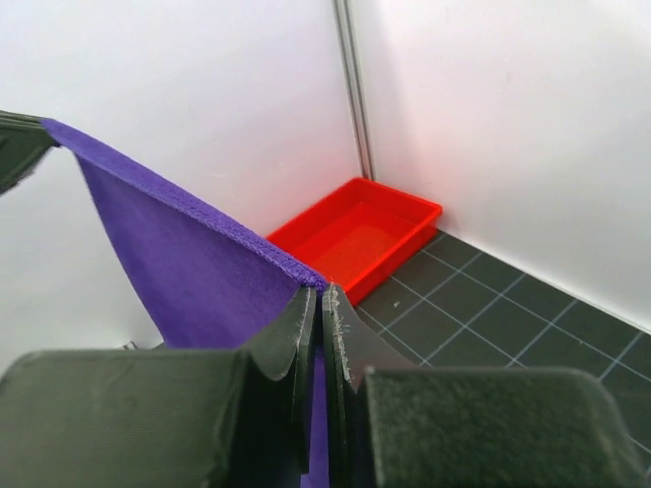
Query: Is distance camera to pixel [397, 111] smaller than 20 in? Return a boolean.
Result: False
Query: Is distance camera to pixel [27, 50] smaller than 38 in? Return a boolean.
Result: True
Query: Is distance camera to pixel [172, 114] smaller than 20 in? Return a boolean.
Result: False
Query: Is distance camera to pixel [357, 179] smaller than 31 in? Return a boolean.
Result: False
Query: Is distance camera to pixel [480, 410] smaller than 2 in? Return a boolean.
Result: True
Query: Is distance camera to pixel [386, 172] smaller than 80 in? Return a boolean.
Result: True
